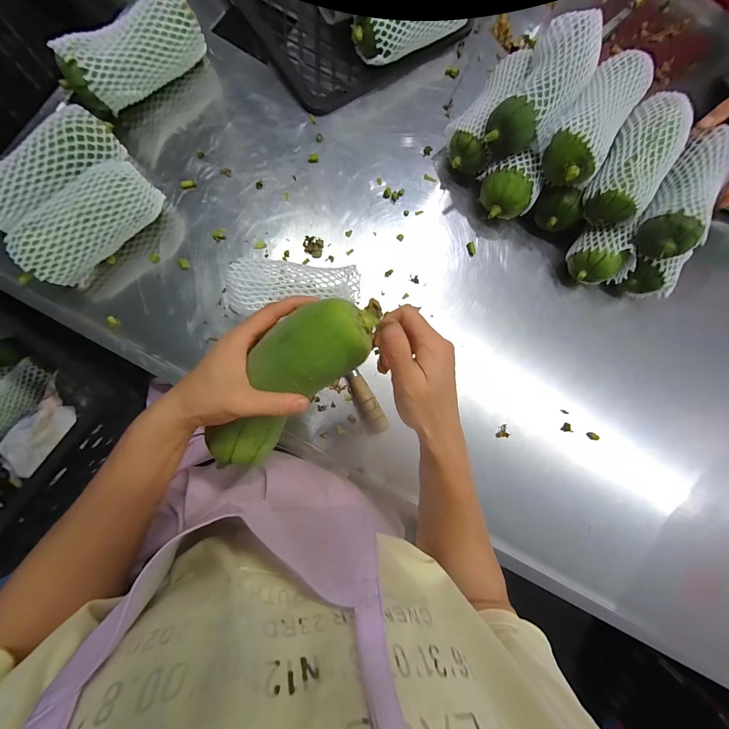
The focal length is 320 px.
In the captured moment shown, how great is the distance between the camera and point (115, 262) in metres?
0.458

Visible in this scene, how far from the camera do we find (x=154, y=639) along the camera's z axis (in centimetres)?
17.1

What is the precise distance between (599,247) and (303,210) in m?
0.439

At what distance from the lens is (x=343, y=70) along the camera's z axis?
51.8 centimetres

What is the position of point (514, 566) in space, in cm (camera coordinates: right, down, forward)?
(21.8, 29.3, 46.6)

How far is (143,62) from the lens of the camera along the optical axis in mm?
438

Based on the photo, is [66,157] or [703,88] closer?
[66,157]

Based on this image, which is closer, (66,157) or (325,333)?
(325,333)

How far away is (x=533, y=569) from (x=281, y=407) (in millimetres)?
449

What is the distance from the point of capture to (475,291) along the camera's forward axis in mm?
510

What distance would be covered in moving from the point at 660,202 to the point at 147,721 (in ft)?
2.217

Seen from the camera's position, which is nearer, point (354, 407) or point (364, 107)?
point (354, 407)

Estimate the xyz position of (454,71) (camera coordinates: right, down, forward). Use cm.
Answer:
(14.9, -48.7, 53.5)

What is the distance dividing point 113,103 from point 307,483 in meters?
0.568

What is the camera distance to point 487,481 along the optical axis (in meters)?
0.494

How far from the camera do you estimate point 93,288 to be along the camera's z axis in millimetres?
462

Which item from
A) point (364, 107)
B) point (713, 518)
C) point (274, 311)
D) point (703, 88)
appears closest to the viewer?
point (274, 311)

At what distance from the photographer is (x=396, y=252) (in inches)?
19.78

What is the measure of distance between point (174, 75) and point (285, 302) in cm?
46.6

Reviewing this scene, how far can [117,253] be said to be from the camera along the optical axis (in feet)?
1.503

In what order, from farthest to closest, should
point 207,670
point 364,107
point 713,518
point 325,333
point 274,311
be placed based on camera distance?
point 713,518 → point 364,107 → point 274,311 → point 325,333 → point 207,670

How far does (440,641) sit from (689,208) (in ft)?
1.825

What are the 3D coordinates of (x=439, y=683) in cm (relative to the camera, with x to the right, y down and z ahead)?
(4.2, 17.9, 18.0)
